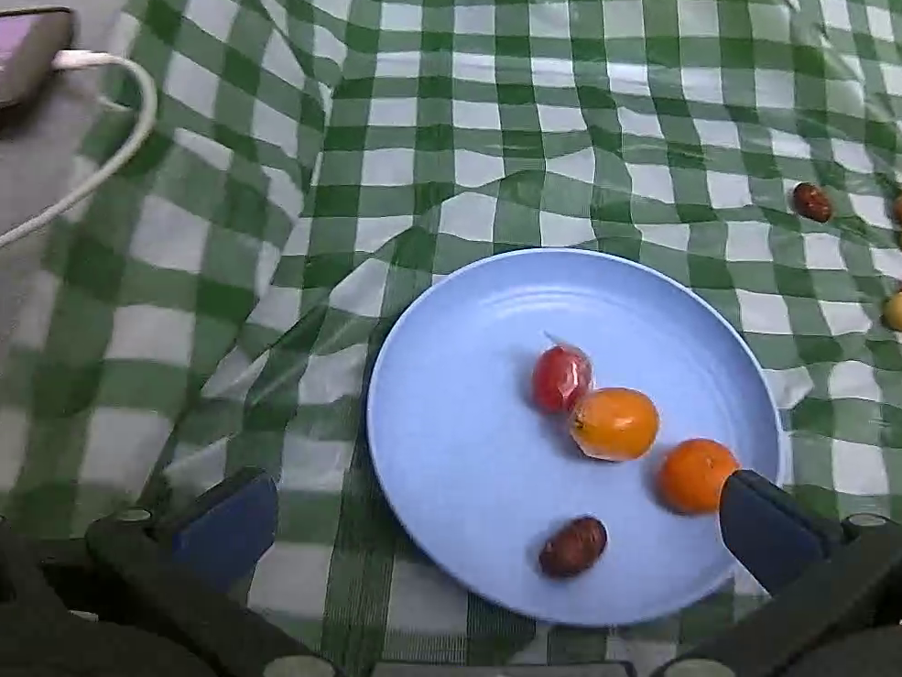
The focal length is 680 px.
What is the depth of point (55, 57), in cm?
21.9
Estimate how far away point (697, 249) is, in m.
0.41
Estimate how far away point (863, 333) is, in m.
0.38
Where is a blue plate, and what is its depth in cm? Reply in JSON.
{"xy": [480, 474], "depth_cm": 30.2}
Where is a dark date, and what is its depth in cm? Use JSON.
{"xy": [577, 544], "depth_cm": 27.1}
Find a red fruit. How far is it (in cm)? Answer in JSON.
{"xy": [561, 375], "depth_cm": 31.6}
